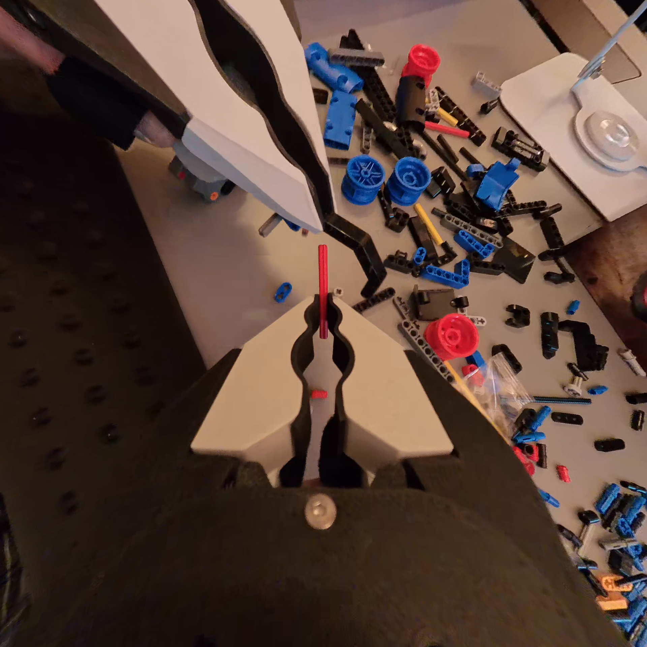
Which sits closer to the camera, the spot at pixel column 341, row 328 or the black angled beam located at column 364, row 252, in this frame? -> I'd say the spot at pixel column 341, row 328.
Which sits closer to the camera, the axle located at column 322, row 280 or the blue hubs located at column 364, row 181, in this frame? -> I'd say the axle.
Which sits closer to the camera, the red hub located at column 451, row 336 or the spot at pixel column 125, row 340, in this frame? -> I'd say the spot at pixel column 125, row 340.
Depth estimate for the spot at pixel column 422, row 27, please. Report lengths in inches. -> About 11.6 in from the camera.
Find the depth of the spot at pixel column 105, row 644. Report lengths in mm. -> Its depth is about 36 mm.
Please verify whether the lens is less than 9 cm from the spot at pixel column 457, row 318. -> No
